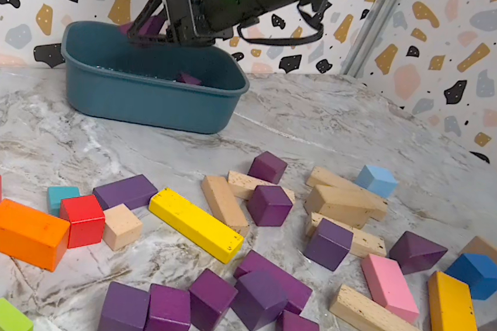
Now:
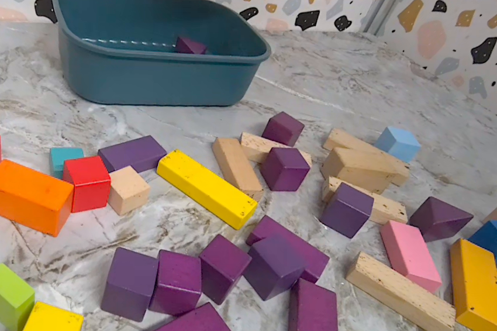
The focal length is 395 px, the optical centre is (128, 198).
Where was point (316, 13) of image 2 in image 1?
[298, 57]
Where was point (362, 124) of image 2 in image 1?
[343, 162]
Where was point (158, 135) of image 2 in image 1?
[149, 173]
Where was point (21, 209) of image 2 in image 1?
[20, 245]
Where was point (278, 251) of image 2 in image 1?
[263, 284]
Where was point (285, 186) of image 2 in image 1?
[270, 222]
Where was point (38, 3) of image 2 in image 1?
[37, 49]
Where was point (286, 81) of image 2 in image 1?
[270, 121]
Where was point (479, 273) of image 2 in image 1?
[455, 304]
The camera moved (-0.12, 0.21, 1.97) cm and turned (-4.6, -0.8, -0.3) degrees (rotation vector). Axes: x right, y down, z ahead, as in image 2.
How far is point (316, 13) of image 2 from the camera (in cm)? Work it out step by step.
In image 1: (298, 57)
Lens distortion: small, but non-square pixels can throw off triangulation
Estimated depth ≈ 78.9 cm
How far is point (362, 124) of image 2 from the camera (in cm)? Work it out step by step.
In image 1: (343, 162)
Lens distortion: small
Without the rotation = (343, 162) rotated by (4.6, 0.8, 0.3) degrees = (353, 130)
Shift in x = 353 - 362 = -9 px, too small to triangulate
Estimated depth ≈ 51.1 cm
